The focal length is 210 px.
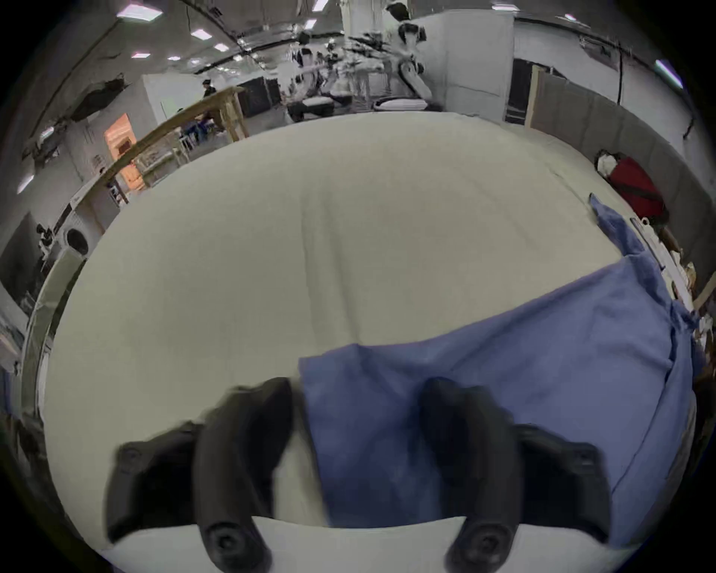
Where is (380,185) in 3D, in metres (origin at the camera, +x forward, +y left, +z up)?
(0.214, -0.024, 0.110)

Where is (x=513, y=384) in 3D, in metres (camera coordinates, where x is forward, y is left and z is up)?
(0.083, -0.080, -0.050)

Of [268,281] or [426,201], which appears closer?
[268,281]

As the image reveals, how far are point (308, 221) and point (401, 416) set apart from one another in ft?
0.554

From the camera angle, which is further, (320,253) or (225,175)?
(225,175)

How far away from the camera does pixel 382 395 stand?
3.47 inches

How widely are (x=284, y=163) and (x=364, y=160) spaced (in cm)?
13.5

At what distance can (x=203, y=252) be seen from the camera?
178mm

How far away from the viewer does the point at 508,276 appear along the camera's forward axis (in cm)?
13.2

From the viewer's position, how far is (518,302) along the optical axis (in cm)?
11.9

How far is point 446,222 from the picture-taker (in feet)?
0.555

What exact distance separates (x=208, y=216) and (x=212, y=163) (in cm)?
36.9

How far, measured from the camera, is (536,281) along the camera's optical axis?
0.127m

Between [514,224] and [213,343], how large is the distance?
0.275 m

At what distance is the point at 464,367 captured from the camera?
0.095 metres

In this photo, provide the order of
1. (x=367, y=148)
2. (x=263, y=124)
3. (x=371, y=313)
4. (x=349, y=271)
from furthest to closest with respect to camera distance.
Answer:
(x=263, y=124) > (x=367, y=148) > (x=349, y=271) > (x=371, y=313)

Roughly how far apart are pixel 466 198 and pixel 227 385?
0.262 meters

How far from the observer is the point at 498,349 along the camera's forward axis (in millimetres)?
105

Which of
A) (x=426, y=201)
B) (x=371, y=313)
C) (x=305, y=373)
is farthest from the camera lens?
(x=426, y=201)

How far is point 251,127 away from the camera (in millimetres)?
3508

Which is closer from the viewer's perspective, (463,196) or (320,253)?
(320,253)

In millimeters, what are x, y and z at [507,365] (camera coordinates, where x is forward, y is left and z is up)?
(97, -85, -45)

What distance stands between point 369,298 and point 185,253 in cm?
21.1
